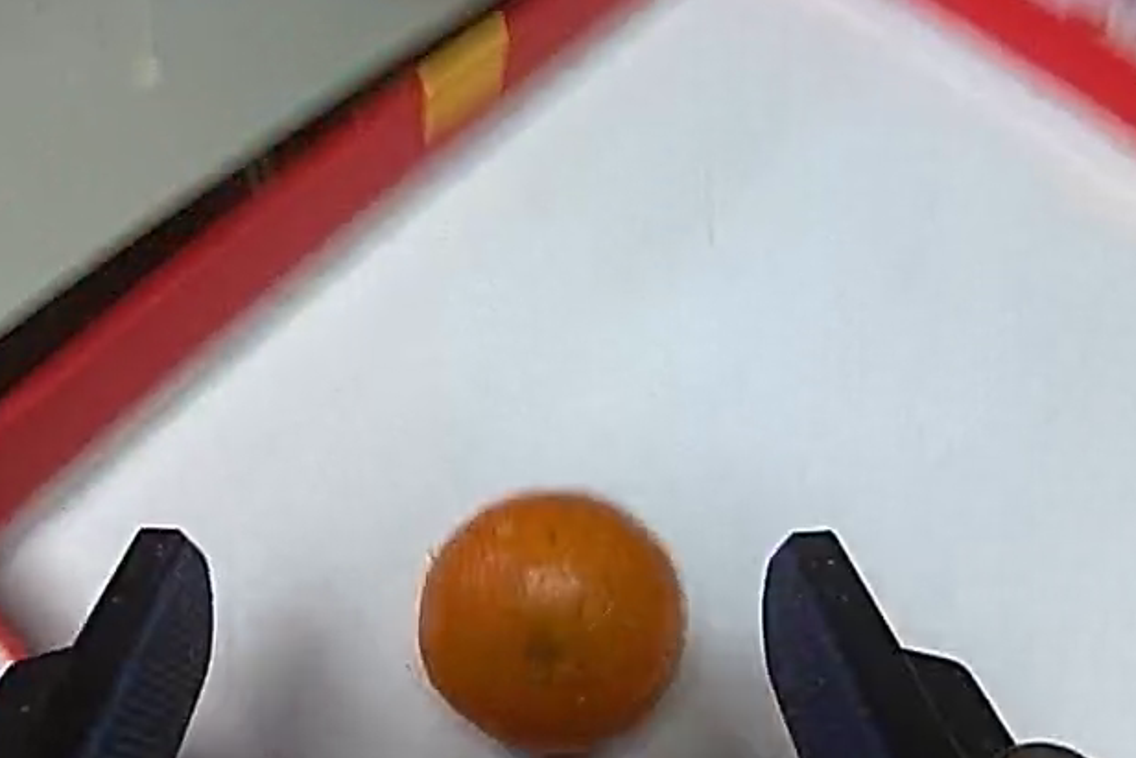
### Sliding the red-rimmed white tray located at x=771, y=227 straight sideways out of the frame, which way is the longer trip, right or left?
left

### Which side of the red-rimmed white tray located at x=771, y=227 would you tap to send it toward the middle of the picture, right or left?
right

